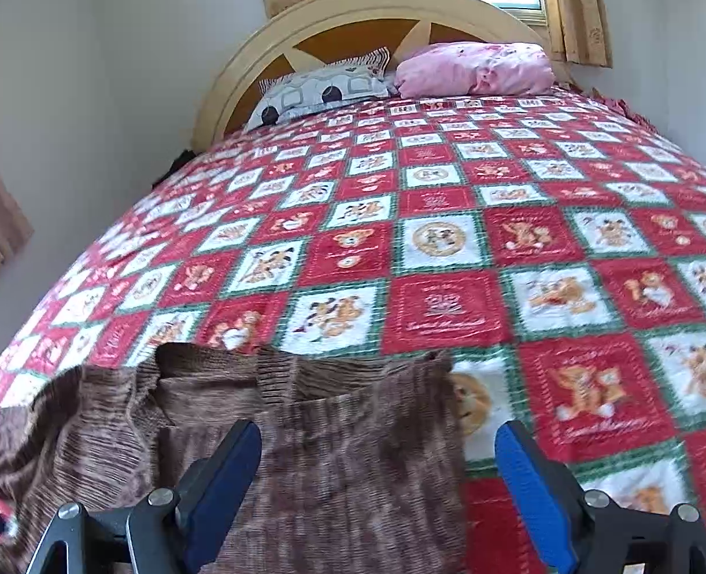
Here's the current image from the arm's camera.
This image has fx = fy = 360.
Query: Tell me the distance from the viewpoint to the patterned pillow near (327, 89). [meters]
Result: 1.22
Query: How far off is the pink pillow near (477, 69) from whoever took this picture in meters?
Result: 0.99
Query: How far into the scene is pixel (240, 124), counting from the camera in meters?
Result: 1.61
